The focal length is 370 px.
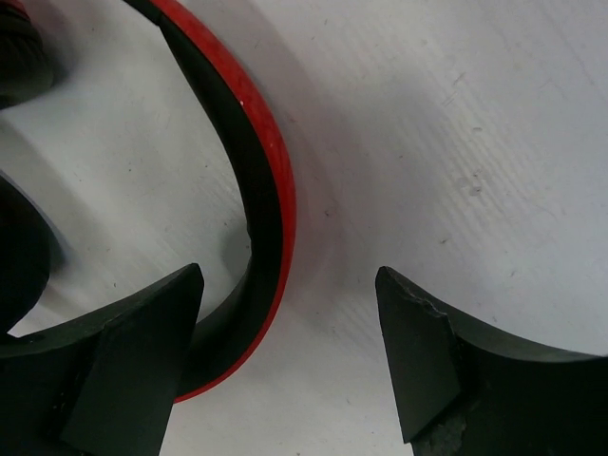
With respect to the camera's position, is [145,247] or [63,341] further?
[145,247]

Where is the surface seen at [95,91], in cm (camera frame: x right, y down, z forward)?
(-8.6, -5.8, 15.1)

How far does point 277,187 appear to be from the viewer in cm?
11.6

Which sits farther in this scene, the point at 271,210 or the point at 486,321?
the point at 486,321

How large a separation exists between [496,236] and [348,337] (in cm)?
7.5

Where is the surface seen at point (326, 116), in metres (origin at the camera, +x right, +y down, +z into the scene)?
(0.008, -0.044, 0.139)

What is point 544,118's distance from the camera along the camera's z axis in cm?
12.7

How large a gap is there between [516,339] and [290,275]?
94 millimetres

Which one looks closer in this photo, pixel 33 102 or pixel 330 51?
pixel 330 51

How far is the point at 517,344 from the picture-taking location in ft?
0.27

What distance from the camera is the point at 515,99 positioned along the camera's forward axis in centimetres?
12.7

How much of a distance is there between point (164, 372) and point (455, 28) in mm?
145

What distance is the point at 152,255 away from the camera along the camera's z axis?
171mm

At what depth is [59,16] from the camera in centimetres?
14.4

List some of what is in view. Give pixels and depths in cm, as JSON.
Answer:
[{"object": "headband", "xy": [271, 190], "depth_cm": 11.7}]

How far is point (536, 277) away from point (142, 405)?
0.14 m

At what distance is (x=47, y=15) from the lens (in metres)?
0.14

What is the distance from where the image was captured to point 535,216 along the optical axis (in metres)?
0.14
